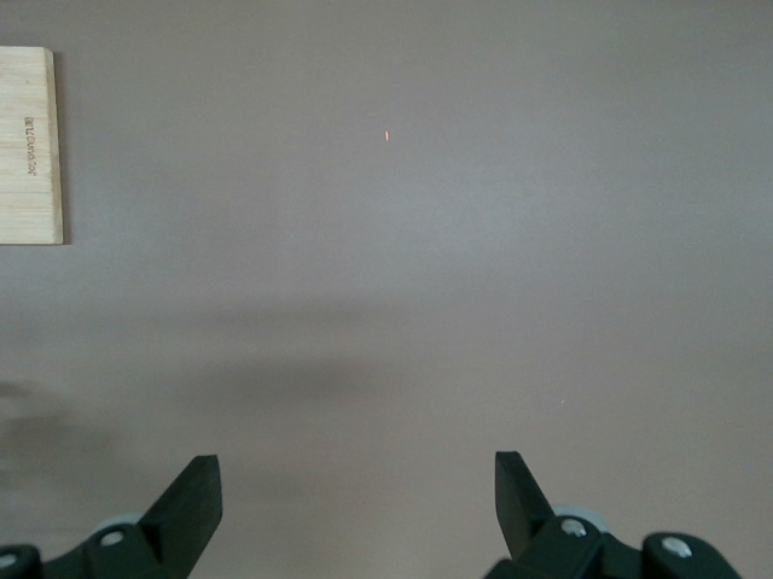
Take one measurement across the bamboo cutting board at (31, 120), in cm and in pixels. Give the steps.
Actual span ≈ 23.7 cm
Opposite edges: (31, 47), (31, 243)
Span in pixels = 243 − 47 = 196 px
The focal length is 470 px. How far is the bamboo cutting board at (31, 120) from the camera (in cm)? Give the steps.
Depth = focal length × actual span ÷ span in pixels = 470 × 23.7 ÷ 196 = 56.8 cm
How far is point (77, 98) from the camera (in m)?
0.582
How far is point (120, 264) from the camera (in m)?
0.604
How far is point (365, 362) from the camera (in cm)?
61.6
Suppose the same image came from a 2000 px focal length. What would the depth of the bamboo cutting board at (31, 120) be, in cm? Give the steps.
Depth = focal length × actual span ÷ span in pixels = 2000 × 23.7 ÷ 196 = 241.8 cm
